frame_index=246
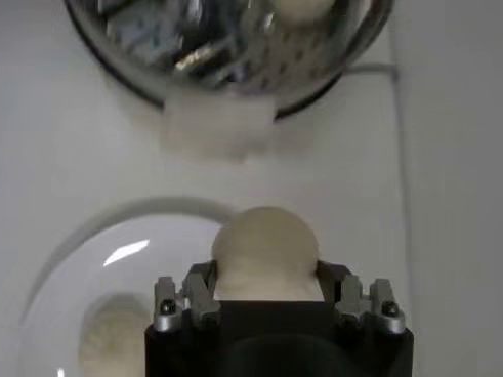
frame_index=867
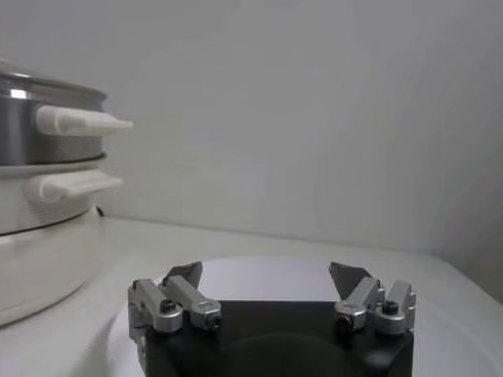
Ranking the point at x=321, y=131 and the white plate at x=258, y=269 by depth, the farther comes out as the point at x=321, y=131.
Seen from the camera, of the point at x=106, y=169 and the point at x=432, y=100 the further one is the point at x=106, y=169.
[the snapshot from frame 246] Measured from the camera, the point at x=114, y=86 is 0.436 m away.
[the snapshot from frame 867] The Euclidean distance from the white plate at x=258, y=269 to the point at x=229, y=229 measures 0.225 m.
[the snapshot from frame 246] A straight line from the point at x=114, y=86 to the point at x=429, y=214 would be 0.448 m long.
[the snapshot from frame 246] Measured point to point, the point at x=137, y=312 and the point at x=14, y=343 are 0.134 m apart.
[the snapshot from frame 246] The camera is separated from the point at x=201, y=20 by 0.316 m.
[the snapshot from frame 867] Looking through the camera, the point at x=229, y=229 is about 0.635 m away.
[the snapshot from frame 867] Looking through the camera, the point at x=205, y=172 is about 0.621 m away.
